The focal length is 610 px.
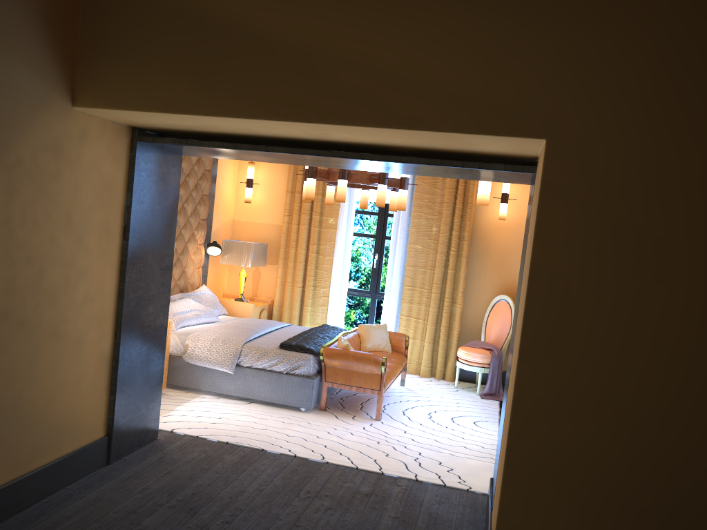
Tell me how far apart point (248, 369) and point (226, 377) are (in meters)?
0.23

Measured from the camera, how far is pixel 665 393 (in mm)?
2707

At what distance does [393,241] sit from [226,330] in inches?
103

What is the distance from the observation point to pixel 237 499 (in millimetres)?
3731

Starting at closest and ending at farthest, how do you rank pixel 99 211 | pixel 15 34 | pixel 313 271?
pixel 15 34
pixel 99 211
pixel 313 271

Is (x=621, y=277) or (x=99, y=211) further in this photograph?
(x=99, y=211)

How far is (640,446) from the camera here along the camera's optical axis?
9.00 ft

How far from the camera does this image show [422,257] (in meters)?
7.60

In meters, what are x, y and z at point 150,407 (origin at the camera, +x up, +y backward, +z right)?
(-0.94, -4.42, -1.47)

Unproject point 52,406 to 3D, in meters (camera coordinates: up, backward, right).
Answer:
(-0.73, -3.47, -1.70)

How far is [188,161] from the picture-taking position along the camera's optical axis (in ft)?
22.2

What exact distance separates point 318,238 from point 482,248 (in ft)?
6.80

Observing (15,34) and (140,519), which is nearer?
(15,34)

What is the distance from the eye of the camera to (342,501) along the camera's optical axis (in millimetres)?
3863

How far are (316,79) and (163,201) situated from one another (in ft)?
5.74

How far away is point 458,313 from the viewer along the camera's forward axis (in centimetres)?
746

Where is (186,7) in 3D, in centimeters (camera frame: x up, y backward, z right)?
(139, -315, -86)

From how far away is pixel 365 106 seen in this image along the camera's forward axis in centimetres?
296

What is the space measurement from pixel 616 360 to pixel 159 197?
305 centimetres

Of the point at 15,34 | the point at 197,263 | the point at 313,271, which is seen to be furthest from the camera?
the point at 313,271

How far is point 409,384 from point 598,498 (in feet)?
14.4

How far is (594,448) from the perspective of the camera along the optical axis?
9.15 ft
